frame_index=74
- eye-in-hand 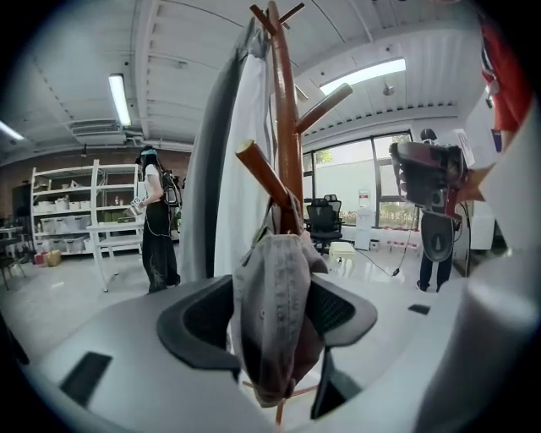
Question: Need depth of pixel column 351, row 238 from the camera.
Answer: I'd estimate 2.89 m.

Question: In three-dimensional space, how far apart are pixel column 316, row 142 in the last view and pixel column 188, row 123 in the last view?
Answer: 3.41 m or so.

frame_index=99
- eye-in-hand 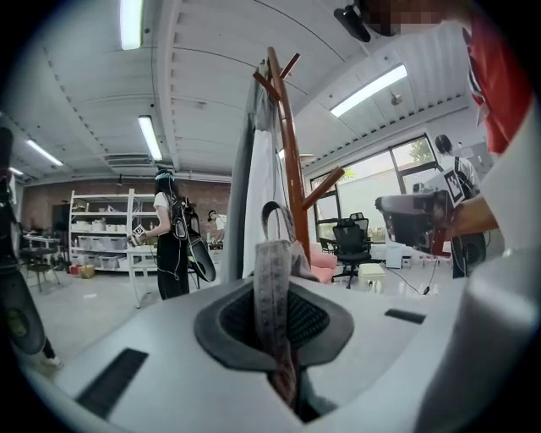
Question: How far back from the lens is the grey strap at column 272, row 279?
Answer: It's about 0.08 m away.

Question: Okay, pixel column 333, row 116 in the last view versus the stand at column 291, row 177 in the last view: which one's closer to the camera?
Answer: The nearer one is the stand at column 291, row 177 in the last view.

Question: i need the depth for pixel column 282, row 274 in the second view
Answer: 0.08 m, roughly.

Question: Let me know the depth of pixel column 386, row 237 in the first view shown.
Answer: Close to 2.24 m.

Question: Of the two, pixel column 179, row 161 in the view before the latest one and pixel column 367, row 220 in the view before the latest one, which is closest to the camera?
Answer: Pretty sure it's pixel column 367, row 220 in the view before the latest one.

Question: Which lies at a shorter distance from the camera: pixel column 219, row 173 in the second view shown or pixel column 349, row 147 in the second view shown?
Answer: Pixel column 349, row 147 in the second view shown, I think.

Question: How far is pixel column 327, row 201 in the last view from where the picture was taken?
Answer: Around 4.10 m.

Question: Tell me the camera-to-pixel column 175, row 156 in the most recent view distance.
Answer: 2.58 m or so.

